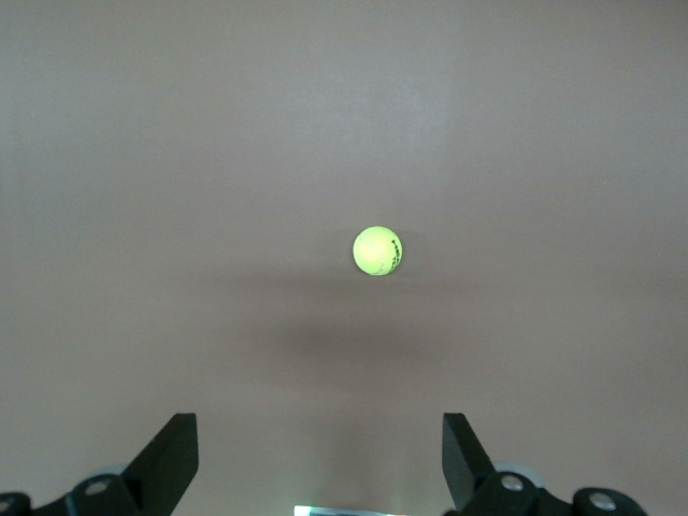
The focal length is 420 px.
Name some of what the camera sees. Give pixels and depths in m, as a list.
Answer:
- ball [377,253]: 0.545 m

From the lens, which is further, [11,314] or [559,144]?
[11,314]

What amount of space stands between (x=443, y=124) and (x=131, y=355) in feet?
1.887

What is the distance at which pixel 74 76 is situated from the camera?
1.848 feet

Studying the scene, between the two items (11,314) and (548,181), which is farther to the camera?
(11,314)

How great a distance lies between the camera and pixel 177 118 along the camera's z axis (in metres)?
0.570

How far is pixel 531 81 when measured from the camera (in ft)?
1.781

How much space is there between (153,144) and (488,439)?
2.173 feet

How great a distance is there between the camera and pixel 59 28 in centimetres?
55.2

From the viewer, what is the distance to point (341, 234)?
0.594 m

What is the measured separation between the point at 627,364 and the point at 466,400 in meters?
0.243

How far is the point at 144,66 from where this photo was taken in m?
0.557

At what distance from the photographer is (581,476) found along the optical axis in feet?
2.135

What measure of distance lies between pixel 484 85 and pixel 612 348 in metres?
0.423

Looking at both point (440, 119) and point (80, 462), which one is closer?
point (440, 119)

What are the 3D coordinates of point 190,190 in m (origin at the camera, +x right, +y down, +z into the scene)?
(-0.222, -0.102, 0.589)

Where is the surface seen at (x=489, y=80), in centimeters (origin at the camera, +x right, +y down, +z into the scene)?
(18.7, -24.0, 54.5)

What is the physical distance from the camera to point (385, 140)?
565mm
